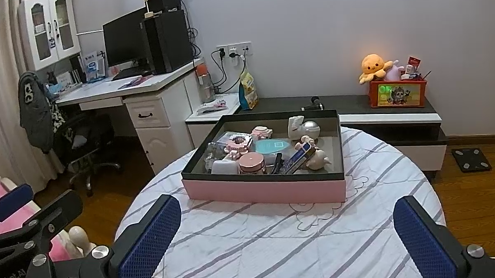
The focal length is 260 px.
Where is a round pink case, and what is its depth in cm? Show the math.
Position in the image: (251, 163)
Edges: (237, 162), (264, 162)
Span in the image = 264 - 237 = 27 px
True span ~ 4.6 cm
Depth = focal length * true span / span in the image = 260 * 4.6 / 27 = 44.3 cm
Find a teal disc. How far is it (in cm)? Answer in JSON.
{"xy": [274, 145], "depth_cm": 49.4}
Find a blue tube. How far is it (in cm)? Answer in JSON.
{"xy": [300, 157], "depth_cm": 44.1}
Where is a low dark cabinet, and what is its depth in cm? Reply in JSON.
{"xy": [390, 112], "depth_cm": 129.0}
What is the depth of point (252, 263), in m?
0.303
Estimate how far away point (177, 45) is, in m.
1.423
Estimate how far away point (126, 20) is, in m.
1.446
